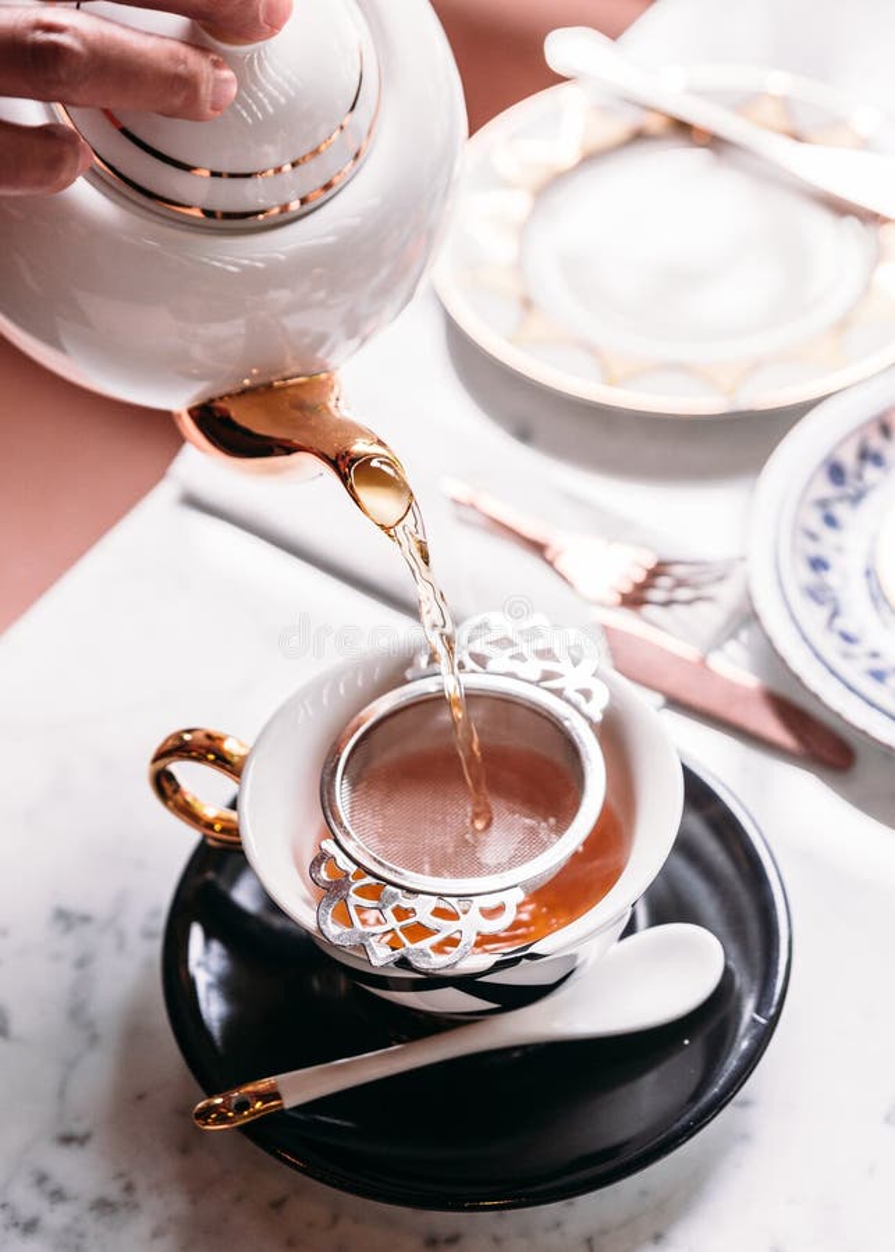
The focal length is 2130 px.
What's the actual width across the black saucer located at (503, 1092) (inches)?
5.5 inches
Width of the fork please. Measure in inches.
0.7 inches
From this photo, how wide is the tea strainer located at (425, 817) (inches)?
2.4 inches
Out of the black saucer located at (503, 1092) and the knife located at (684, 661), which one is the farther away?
the knife
